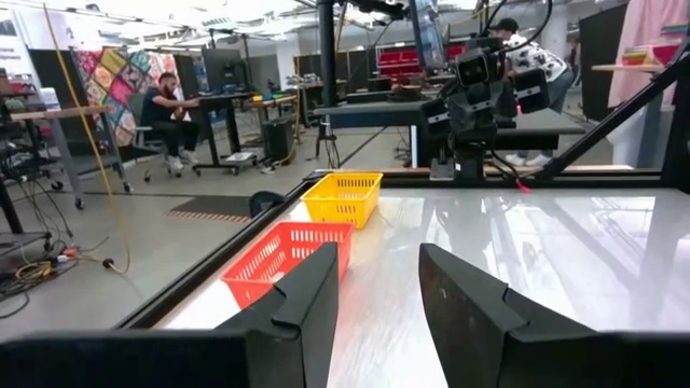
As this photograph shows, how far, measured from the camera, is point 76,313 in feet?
6.213

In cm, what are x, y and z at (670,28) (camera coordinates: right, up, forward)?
(234.8, 123.4, 252.9)

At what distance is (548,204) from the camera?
1.968 ft

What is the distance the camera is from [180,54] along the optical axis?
4.612m

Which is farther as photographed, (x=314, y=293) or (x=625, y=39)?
(x=625, y=39)

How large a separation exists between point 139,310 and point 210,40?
5468 millimetres

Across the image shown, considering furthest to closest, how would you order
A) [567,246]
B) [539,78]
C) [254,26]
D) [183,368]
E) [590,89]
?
[254,26] > [590,89] > [539,78] > [567,246] > [183,368]

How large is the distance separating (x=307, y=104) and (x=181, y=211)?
331.2 centimetres

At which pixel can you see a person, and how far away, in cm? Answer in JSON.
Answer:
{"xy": [165, 102], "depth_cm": 427.4}

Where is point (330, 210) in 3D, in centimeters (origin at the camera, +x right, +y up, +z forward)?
(-2.9, -2.1, 57.6)

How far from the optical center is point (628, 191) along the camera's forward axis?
62.7 cm

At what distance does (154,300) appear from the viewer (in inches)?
16.08

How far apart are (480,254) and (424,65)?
874 millimetres

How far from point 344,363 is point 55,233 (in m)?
3.560

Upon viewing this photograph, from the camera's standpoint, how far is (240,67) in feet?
14.451

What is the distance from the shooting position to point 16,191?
12.126 feet

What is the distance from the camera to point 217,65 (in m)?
4.220

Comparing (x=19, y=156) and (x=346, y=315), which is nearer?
(x=346, y=315)
